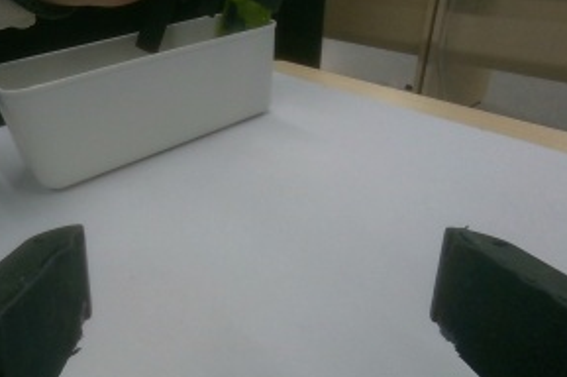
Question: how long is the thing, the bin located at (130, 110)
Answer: ~25.6 cm.

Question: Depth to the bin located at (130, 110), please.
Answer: ~37.3 cm.

